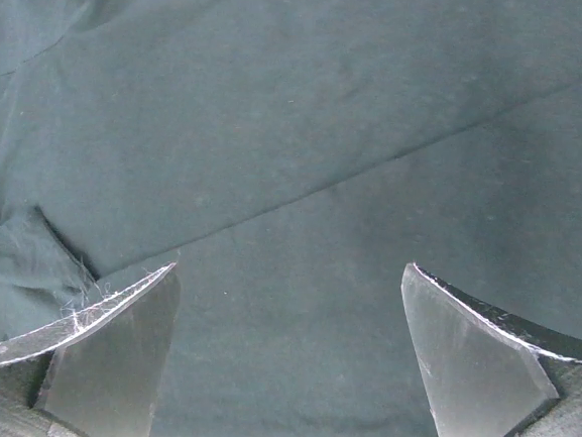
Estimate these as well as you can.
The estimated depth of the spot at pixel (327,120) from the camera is 230 mm.
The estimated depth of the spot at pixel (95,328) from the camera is 89 mm.
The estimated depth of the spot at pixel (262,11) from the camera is 250 mm.
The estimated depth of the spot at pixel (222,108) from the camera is 265 mm.
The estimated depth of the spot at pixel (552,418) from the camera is 64 mm.
